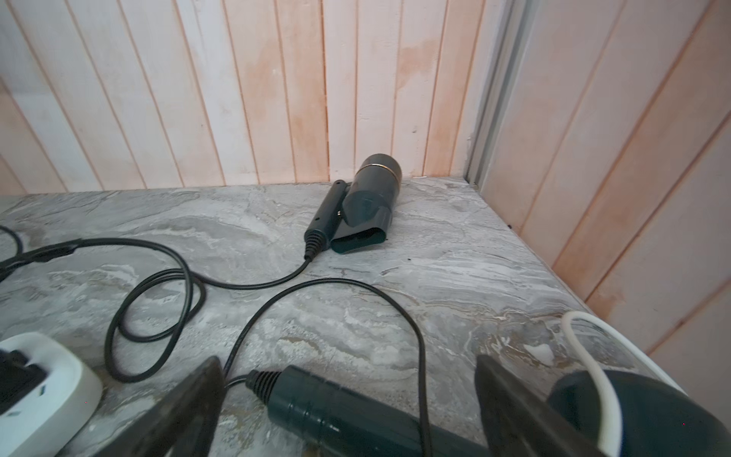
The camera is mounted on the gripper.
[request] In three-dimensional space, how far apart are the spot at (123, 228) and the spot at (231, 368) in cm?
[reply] 30.0
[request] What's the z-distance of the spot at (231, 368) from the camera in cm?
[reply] 21.1
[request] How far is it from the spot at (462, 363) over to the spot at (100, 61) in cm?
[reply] 61.7
